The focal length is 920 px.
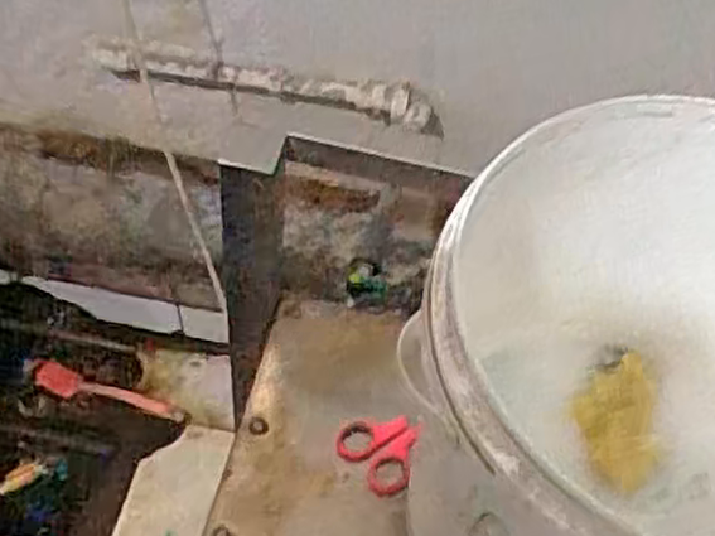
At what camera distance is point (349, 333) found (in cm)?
81.7

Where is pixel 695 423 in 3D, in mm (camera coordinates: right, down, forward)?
(258, 119, 687)

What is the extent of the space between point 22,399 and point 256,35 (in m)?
0.903

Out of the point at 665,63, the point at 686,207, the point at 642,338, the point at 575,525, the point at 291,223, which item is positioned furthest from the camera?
the point at 291,223

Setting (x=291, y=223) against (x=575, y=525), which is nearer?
(x=575, y=525)

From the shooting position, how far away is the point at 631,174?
64.6 centimetres

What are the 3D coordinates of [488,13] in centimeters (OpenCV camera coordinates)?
(13.7, -26.1, 97.4)

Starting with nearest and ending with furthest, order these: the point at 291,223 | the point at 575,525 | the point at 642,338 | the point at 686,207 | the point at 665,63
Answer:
the point at 575,525 < the point at 686,207 < the point at 642,338 < the point at 665,63 < the point at 291,223

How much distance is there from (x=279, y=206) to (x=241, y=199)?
0.178ft

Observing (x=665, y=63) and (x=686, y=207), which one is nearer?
(x=686, y=207)

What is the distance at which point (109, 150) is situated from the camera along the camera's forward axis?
4.230 feet

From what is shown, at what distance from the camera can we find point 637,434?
70.3 centimetres

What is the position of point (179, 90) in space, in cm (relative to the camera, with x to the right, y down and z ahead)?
(-22.0, -21.9, 117.8)

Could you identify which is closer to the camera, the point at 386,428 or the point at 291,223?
the point at 386,428

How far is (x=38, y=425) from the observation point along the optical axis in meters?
1.630

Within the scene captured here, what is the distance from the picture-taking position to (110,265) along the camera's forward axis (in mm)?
1491

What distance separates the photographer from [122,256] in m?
1.465

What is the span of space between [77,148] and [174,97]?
7.63 inches

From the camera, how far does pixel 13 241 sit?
150.2cm

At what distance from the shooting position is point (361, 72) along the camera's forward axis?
118.4 cm

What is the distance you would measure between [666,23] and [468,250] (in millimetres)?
434

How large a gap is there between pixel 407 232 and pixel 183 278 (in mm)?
373

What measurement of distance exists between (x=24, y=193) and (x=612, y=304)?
97.2 centimetres
